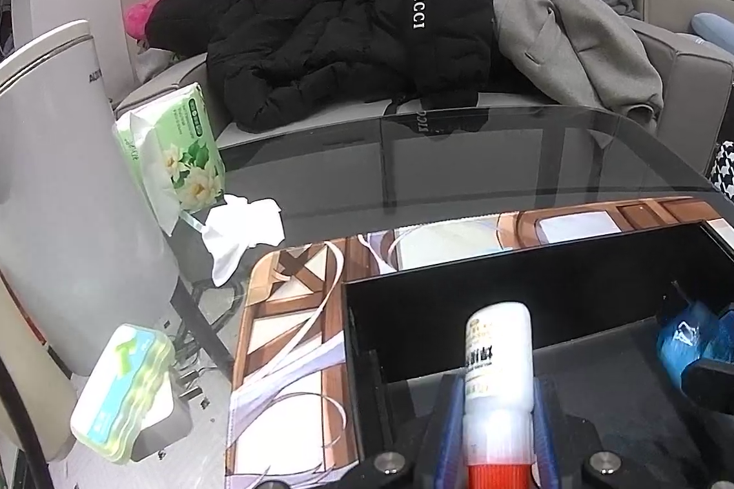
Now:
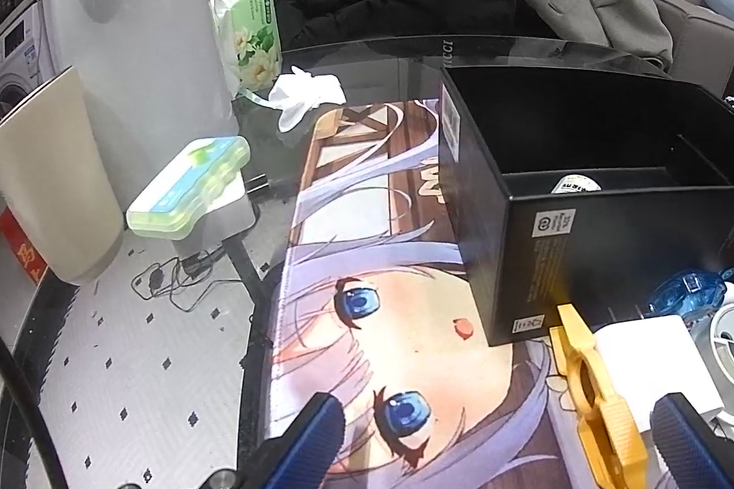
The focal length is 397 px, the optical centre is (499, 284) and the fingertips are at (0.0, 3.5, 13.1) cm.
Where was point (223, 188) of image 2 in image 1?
[152, 399]
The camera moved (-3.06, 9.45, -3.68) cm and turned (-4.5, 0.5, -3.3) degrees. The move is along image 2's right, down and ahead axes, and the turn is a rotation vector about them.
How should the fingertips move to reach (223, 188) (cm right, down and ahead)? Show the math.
In image 1: (152, 399)
Lens distortion: too large to triangulate
Depth by eye ≈ 18.3 cm
Right of the camera ≈ -15.8 cm
Down from the camera ≈ -5.5 cm
Offset = (right, down, depth) - fingertips = (-15.8, -5.5, 18.3) - (0.0, 3.5, 13.1) = (-15.8, -9.0, 5.2) cm
If I closed now, would that point be between the fingertips? no
